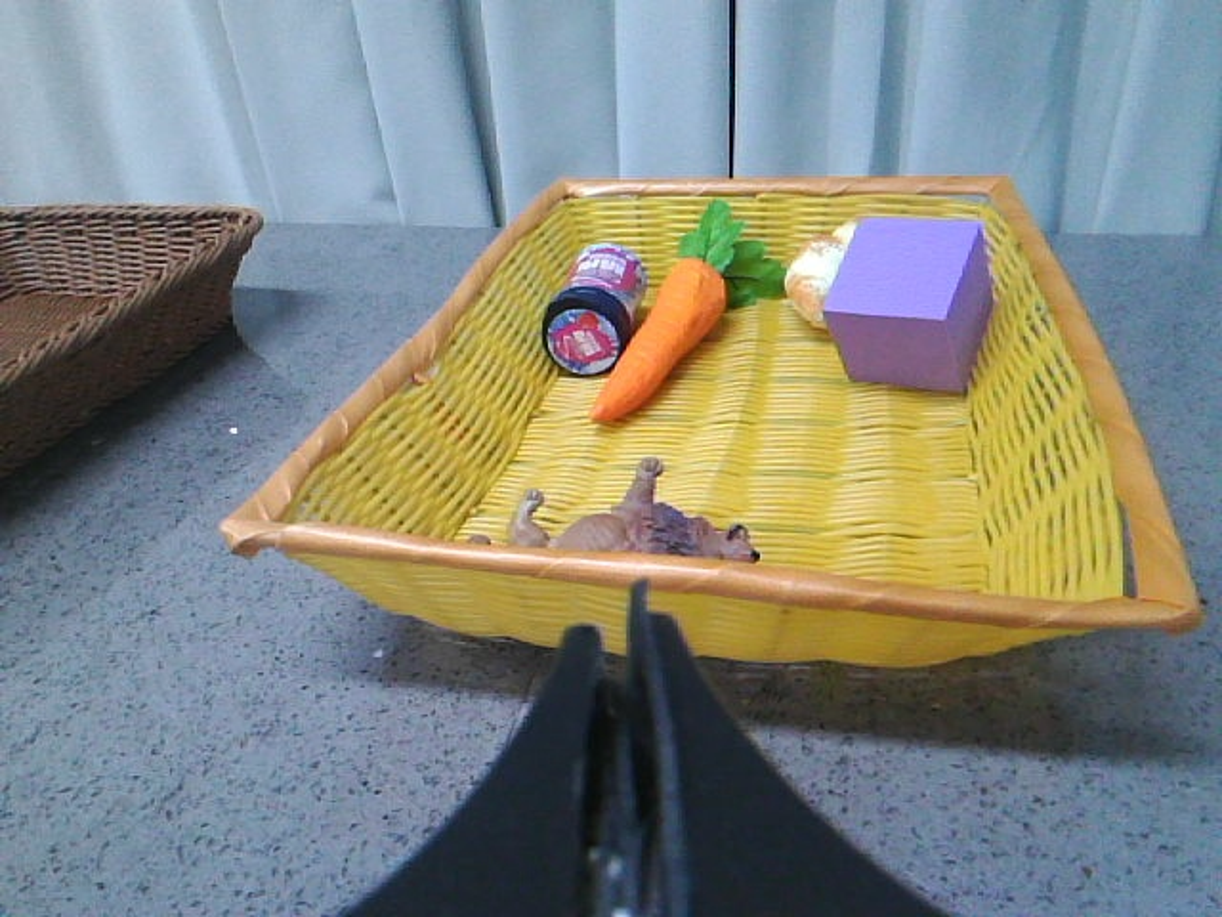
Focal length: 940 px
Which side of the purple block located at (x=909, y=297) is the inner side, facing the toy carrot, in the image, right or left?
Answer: left
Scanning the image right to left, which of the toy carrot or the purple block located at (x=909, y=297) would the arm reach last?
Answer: the toy carrot
